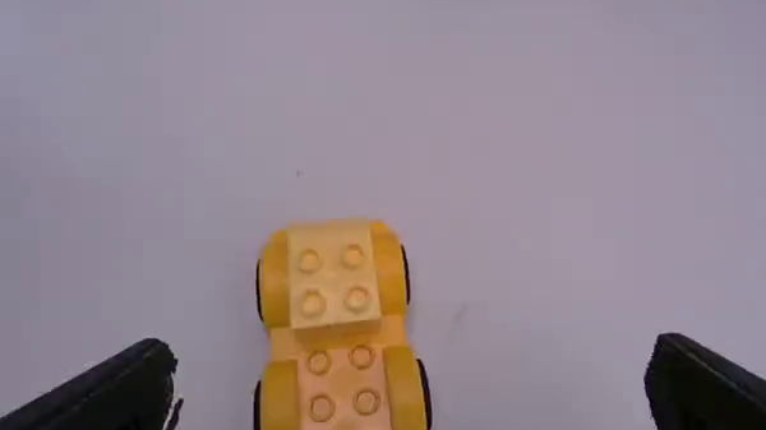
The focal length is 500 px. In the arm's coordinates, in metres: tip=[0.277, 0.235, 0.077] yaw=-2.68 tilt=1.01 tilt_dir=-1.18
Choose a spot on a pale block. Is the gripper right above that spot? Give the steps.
Pale block: at (333, 274)
Spot straight below the gripper: (387, 423)
Offset right in the picture ≈ -0.021 m
Offset up in the picture ≈ 0.047 m
Picture right, in the arm's axes = (cos(yaw), sin(yaw)) = (cos(-2.68), sin(-2.68)) = (-0.895, -0.445)
Picture up, in the arm's axes = (-sin(yaw), cos(yaw)) = (0.445, -0.895)
Move = offset right × picture right + offset up × picture up = -0.021 × (-0.895, -0.445) + 0.047 × (0.445, -0.895) = (0.040, -0.033) m
New position = tip + move = (0.277, 0.235) + (0.040, -0.033) = (0.317, 0.202) m
Distance to move = √(0.040² + (-0.033)²) = 0.052 m
Lined up (within 0.02 m)? 0.052 ≥ 0.02, so no
